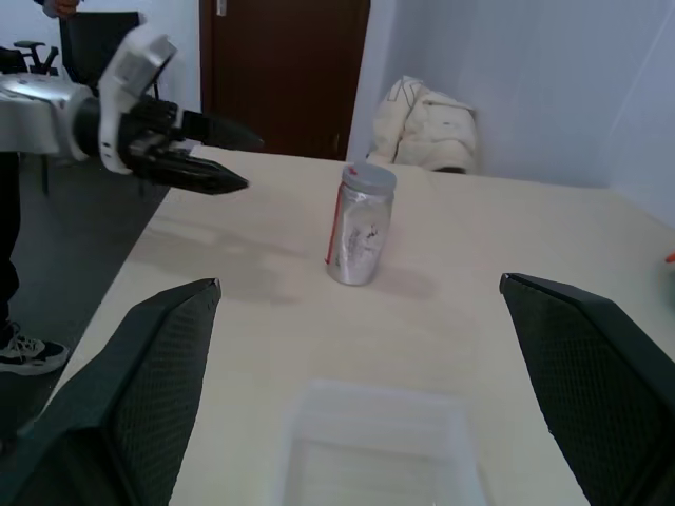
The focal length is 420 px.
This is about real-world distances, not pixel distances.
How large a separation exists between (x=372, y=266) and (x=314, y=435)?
178mm

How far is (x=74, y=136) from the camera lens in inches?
12.67

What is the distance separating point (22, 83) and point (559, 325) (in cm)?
39.3

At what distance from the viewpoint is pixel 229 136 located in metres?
0.355

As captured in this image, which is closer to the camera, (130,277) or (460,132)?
(130,277)

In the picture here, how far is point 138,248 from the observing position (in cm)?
41.0

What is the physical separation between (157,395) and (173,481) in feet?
0.055

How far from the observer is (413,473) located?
249 millimetres

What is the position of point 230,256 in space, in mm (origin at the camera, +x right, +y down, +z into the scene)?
(-102, 6, 420)

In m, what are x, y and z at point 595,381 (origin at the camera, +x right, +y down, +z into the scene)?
(0.045, 0.022, 0.069)

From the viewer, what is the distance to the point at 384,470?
0.250m

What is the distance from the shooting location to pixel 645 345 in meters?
0.065

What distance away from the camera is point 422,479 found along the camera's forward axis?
0.809 ft

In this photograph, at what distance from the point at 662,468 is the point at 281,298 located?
33.2 cm

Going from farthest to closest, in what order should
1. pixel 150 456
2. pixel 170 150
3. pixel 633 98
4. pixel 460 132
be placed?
pixel 460 132 → pixel 633 98 → pixel 170 150 → pixel 150 456

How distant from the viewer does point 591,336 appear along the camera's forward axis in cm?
7.0

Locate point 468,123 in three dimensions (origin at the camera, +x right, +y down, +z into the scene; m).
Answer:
(0.411, -0.378, 1.228)

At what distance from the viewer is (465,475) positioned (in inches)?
9.41

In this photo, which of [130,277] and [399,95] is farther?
[399,95]

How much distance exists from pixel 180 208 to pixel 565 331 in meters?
0.470

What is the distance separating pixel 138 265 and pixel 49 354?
981mm

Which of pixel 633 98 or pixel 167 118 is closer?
pixel 167 118

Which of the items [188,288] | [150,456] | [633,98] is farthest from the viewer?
[633,98]
